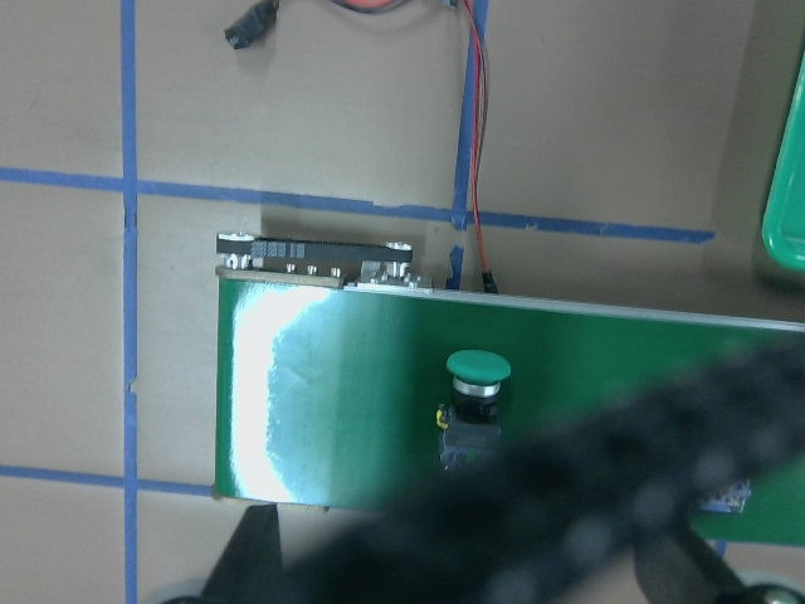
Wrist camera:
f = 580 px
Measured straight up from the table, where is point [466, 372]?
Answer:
Roughly 93 mm.
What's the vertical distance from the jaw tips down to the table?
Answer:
Roughly 283 mm.
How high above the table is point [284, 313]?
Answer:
Roughly 74 mm.
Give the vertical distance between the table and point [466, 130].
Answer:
Roughly 0 mm.
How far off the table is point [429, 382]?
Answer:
Roughly 75 mm.
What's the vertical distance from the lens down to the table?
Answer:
Roughly 428 mm.
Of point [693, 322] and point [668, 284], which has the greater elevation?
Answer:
Point [693, 322].
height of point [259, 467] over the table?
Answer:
Roughly 75 mm.
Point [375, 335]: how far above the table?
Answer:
Roughly 75 mm.
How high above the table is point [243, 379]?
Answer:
Roughly 74 mm.
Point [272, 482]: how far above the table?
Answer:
Roughly 75 mm.
